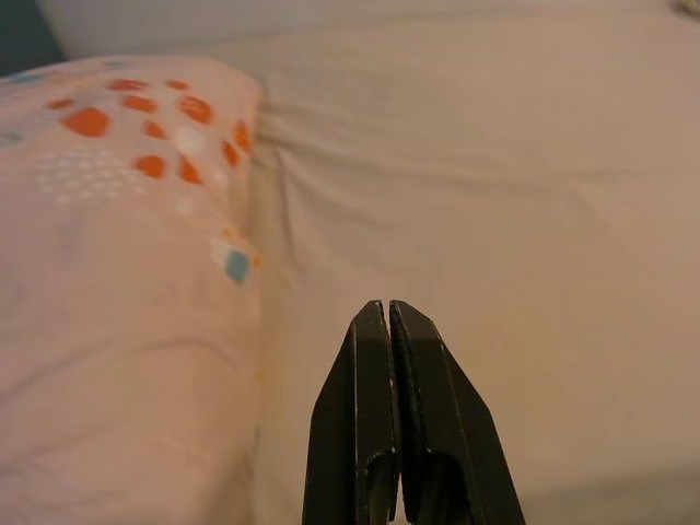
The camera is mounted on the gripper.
How much further from the camera does point 362,210 appear to be than point 155,389? Answer in millimeters. Answer: 220
How much further from the camera does the pillow @ 120,252 appear to be than point 57,469? Answer in millimeters. Answer: 77
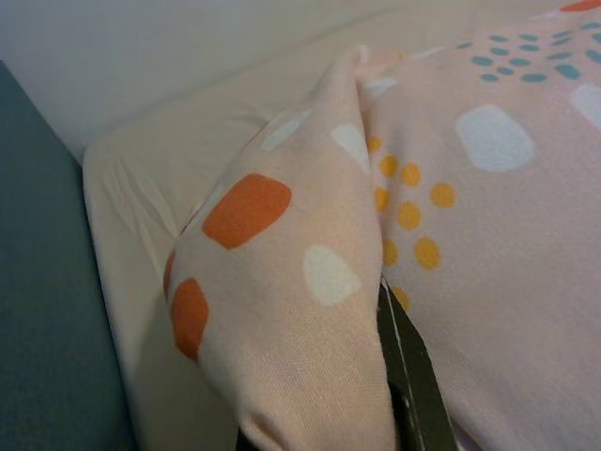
How much further from the camera does point 540,62 appear to be than point 285,267? Answer in millimeters. Answer: 47
